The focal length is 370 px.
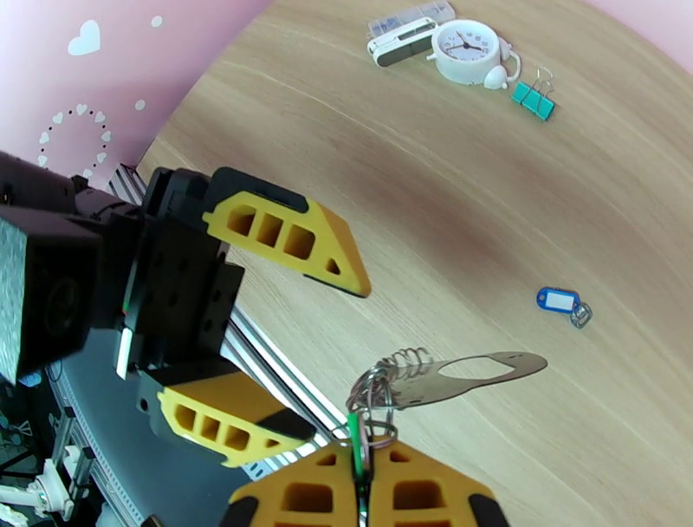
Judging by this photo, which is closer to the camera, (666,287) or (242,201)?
(242,201)

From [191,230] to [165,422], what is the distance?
0.083m

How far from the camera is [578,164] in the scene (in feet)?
1.115

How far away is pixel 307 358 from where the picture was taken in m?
0.402

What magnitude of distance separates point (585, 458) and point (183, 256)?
0.405 m

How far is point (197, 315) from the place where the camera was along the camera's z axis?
161 mm

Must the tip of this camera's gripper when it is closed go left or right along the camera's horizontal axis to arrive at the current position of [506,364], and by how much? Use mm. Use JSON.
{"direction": "right", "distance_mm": 145}

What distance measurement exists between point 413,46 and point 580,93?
0.227 meters

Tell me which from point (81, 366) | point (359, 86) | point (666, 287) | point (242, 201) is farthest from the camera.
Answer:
point (81, 366)

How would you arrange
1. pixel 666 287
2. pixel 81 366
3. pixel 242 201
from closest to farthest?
pixel 242 201 → pixel 666 287 → pixel 81 366

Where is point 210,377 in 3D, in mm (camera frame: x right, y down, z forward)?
(-67, 46, 148)

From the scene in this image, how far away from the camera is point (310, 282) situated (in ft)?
1.359

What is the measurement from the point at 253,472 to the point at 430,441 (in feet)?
0.764

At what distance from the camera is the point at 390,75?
0.427 metres

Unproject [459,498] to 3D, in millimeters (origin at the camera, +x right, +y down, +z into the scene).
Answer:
(20, 45, 60)

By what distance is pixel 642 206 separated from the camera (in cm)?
30.8

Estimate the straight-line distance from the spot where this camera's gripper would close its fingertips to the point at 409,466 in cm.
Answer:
2.0

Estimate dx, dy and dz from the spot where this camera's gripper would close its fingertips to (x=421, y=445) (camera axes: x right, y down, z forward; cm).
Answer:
(6.3, 13.3, 25.8)

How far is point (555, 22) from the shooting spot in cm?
36.6

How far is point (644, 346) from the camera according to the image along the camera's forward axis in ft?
0.947

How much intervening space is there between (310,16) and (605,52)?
474 millimetres

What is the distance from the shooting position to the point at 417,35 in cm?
39.4

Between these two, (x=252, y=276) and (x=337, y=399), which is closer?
(x=337, y=399)

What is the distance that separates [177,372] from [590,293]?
36.7cm

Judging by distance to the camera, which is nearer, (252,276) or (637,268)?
(637,268)

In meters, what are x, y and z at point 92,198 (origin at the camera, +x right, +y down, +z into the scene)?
(-0.160, -0.045, 0.167)

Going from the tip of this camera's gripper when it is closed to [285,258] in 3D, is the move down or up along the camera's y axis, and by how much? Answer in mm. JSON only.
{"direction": "up", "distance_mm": 54}
